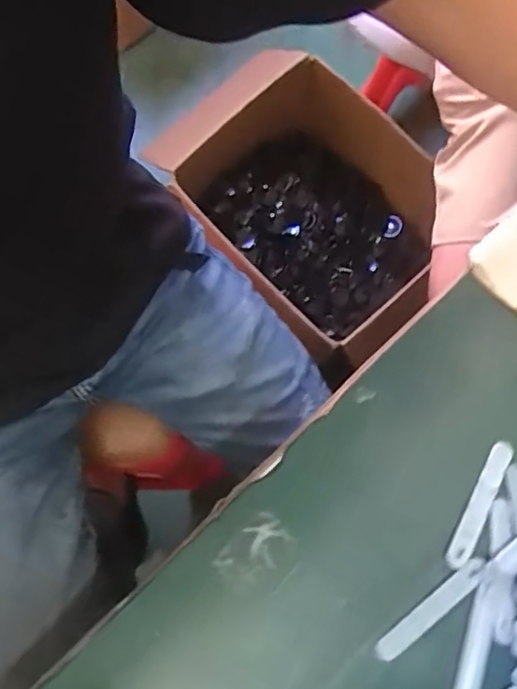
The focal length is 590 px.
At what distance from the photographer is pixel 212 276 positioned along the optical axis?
628 millimetres

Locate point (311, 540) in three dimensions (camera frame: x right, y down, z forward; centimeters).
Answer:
(3.8, 14.0, 42.1)

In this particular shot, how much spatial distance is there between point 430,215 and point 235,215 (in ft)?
1.16

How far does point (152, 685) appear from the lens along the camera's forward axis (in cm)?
40.4

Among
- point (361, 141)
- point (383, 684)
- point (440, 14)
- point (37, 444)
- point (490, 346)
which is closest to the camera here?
point (440, 14)

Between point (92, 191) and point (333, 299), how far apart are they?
712mm

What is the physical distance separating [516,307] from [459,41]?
0.655 feet

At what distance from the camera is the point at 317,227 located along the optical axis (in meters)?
1.09

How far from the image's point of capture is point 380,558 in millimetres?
416

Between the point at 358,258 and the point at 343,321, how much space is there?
0.12 metres

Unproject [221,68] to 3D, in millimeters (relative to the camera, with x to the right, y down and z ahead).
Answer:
(-74, -546, 1187)

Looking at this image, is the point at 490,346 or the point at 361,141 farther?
the point at 361,141

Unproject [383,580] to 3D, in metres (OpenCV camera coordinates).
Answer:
(0.087, 0.165, 0.411)

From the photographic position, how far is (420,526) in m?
0.42

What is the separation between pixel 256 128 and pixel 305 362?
607 millimetres

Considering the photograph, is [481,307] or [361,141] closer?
[481,307]

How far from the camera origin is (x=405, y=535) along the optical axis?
41.7cm

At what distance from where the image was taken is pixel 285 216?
1077mm

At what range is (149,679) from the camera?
405 mm

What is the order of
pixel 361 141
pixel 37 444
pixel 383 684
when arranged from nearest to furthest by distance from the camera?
pixel 383 684 < pixel 37 444 < pixel 361 141

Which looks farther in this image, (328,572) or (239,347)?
(239,347)

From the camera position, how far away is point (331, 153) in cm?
108.6

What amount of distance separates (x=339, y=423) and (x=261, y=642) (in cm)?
16.2
